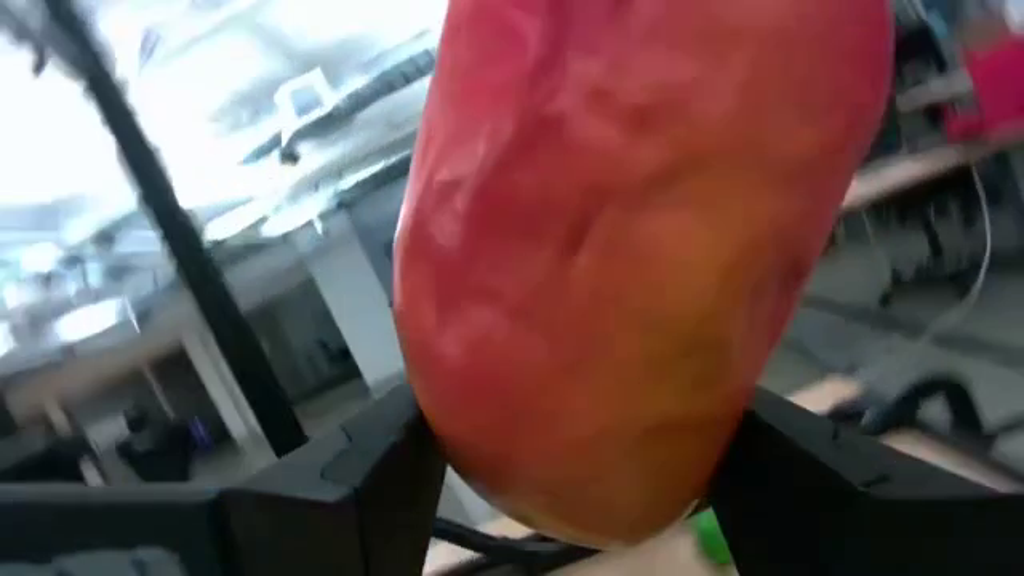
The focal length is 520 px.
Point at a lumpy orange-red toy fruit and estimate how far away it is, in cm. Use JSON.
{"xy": [648, 127], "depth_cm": 5.3}
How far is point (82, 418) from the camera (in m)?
4.07
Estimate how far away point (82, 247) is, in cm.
380.1
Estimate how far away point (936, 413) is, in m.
0.63
